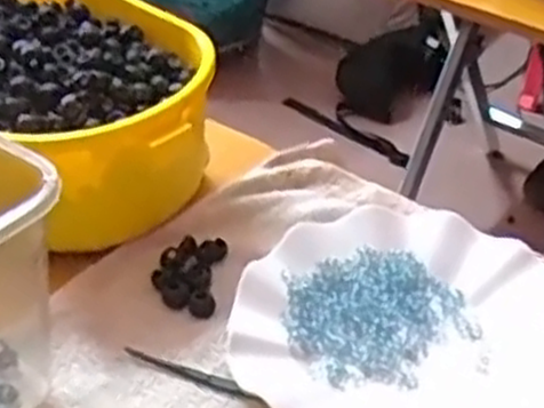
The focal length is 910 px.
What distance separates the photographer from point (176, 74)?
58.0 cm

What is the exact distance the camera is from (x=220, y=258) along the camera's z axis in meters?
0.559

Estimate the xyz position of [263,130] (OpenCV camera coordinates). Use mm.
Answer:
(-15, -133, 1647)

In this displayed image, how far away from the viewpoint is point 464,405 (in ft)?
1.527

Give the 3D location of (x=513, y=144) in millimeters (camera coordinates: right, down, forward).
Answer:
(405, -100, 1508)

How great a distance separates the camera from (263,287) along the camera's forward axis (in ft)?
1.682

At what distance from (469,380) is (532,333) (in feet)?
0.158

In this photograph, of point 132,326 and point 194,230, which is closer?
point 132,326

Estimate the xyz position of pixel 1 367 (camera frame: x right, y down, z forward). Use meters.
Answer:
(-0.142, 0.086, 0.480)

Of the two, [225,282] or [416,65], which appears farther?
[416,65]

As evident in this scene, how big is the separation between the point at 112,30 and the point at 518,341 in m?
0.338

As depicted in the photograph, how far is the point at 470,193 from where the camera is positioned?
162.1 cm

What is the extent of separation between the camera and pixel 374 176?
60.58 inches

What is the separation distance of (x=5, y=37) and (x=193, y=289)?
0.726ft

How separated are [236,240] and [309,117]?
108.2cm

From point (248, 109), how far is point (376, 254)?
115.8 cm

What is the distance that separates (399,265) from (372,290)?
1.10 inches

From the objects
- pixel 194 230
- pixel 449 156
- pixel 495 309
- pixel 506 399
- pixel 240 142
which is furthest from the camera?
pixel 449 156

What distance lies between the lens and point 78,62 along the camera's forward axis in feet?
1.923

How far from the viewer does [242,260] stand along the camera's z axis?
1.844ft

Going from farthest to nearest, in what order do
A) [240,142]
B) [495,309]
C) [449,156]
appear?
[449,156], [240,142], [495,309]

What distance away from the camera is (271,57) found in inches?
67.32

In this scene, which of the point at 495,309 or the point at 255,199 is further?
the point at 255,199
